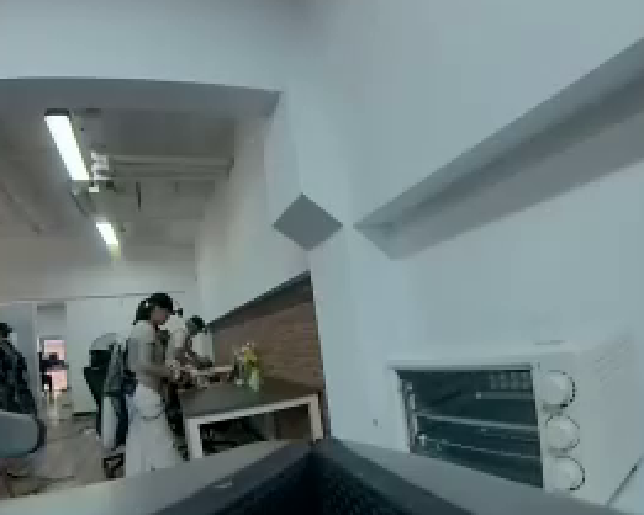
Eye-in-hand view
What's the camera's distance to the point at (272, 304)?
Estimated at 116.5 inches.
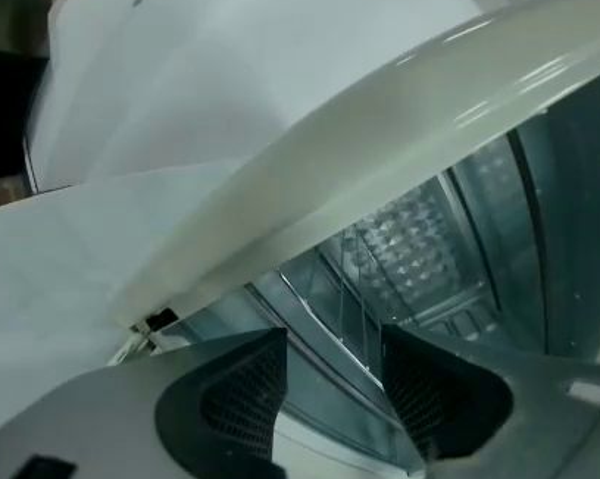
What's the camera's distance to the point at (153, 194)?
Estimated at 6.6 inches.
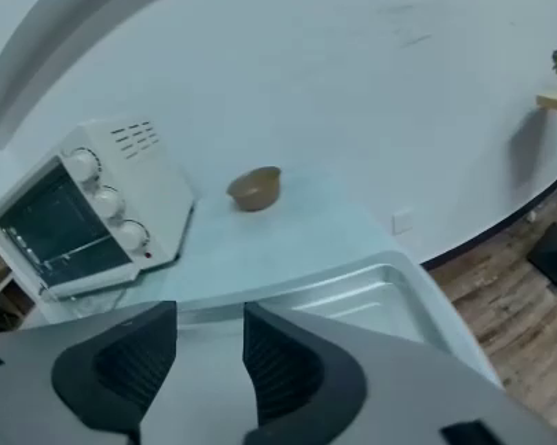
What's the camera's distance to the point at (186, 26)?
Estimated at 14.6 inches.
